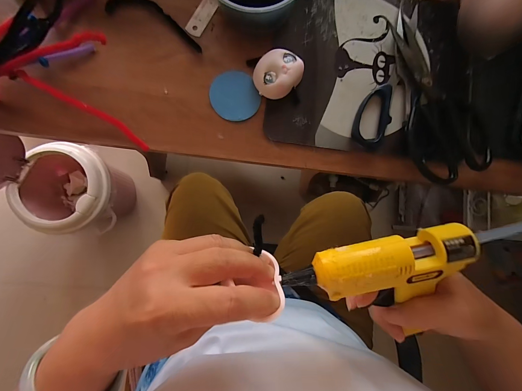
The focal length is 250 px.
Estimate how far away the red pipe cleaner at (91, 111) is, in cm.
26.4
